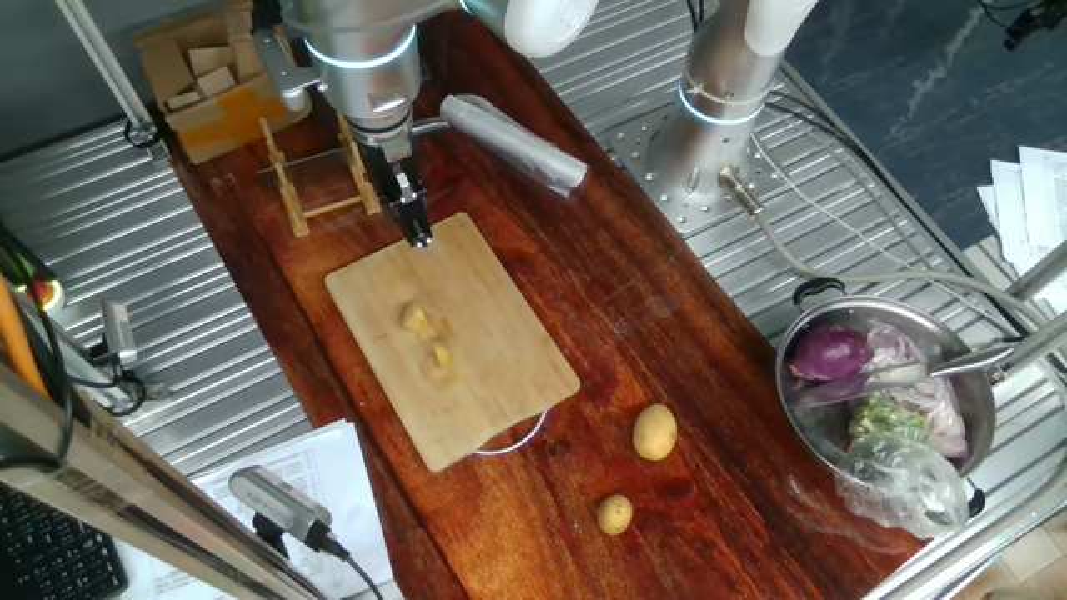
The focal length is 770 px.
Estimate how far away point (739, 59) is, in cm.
97.8
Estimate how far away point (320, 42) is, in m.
0.656
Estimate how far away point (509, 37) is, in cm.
63.2
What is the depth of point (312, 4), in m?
0.617
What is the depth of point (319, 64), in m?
0.695
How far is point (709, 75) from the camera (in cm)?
102.3
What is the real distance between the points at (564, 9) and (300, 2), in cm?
21.4
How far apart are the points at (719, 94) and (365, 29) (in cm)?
56.0
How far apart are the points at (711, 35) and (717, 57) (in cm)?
2.8
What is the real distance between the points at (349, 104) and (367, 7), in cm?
11.8
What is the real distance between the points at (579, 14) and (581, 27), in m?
0.019
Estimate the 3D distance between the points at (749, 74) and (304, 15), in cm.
59.6
